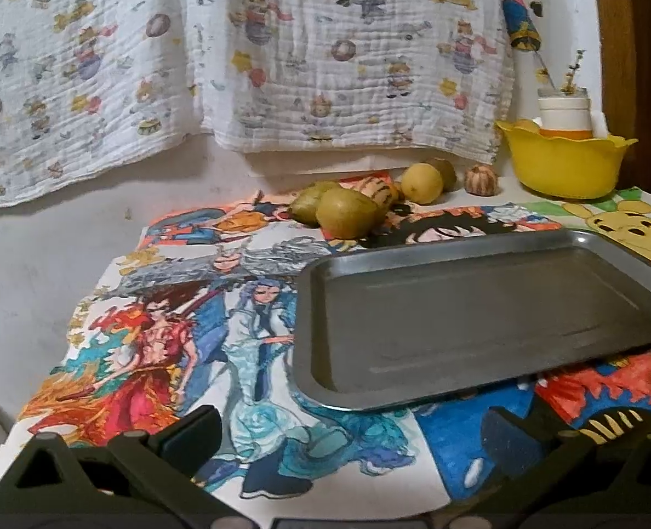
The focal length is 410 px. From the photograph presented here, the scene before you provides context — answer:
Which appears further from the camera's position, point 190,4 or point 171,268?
point 190,4

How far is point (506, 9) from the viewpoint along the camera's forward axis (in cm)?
53.2

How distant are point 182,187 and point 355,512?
0.553m

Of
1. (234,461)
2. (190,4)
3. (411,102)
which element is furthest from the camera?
(411,102)

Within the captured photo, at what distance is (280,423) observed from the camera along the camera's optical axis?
0.202 m

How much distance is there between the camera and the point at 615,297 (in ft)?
0.874

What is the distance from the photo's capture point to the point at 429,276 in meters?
0.343

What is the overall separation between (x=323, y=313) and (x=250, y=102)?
1.087 feet

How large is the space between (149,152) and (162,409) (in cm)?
41.8

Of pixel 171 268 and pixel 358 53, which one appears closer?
pixel 171 268

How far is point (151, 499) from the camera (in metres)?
0.063

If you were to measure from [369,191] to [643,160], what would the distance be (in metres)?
0.494

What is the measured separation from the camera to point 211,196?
0.608 metres

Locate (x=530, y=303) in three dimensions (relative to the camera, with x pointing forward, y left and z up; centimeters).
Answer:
(28.3, -15.7, -2.7)

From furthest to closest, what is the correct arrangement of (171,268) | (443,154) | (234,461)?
(443,154), (171,268), (234,461)

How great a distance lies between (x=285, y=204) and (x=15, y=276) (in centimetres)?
51.9

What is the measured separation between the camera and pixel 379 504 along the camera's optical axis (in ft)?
0.490

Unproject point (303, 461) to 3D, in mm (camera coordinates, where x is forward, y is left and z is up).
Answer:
(177, 11, -93)

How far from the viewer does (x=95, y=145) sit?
0.529 m

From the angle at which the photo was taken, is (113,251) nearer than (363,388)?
No

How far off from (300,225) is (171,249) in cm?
16.5

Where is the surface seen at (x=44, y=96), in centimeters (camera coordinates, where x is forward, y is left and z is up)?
(48.0, 43.7, 27.4)

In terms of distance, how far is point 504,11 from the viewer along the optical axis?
534 millimetres
